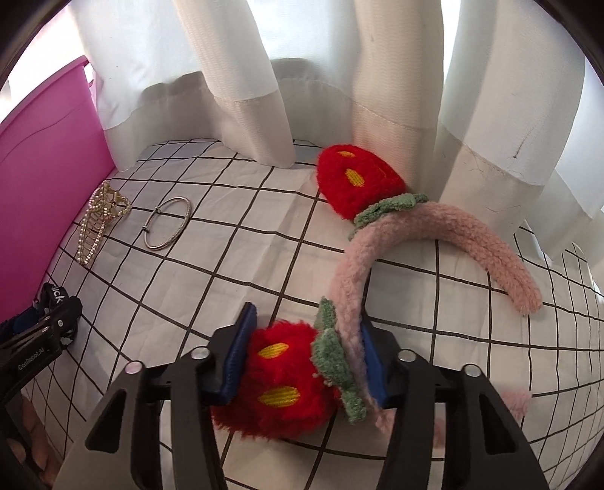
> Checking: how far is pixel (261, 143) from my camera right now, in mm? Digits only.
172
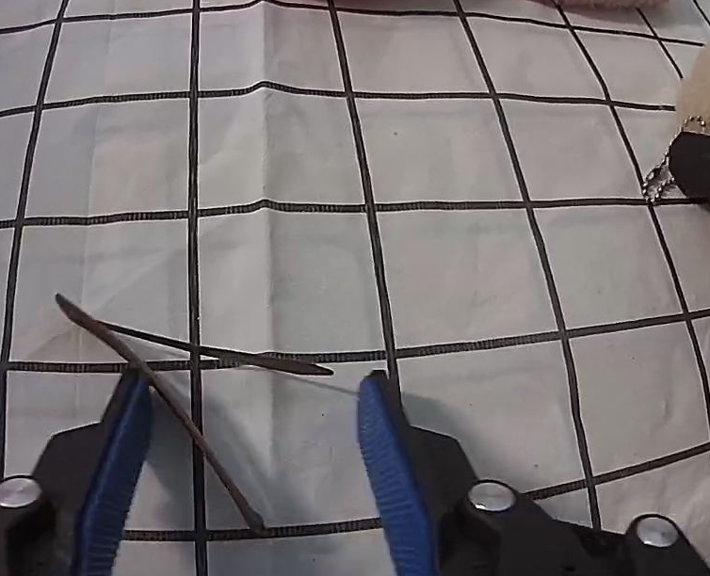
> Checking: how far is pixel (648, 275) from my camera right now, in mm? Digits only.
156
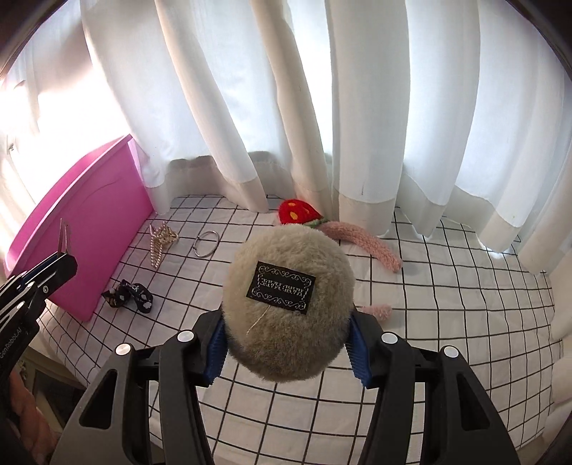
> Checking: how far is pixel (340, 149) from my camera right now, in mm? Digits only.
234
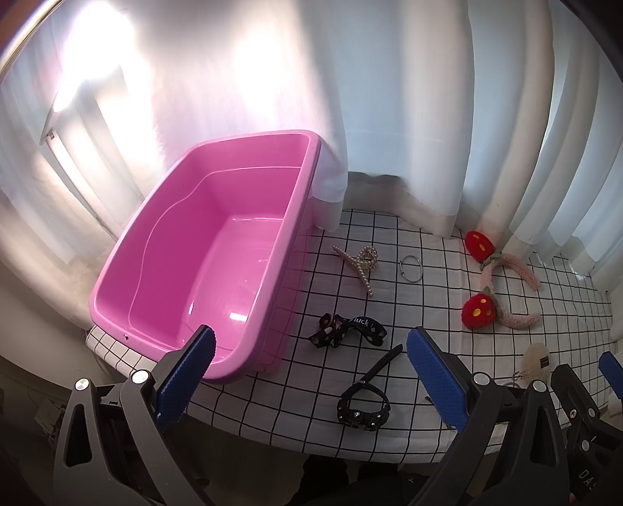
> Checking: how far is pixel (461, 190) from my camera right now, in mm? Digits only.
314
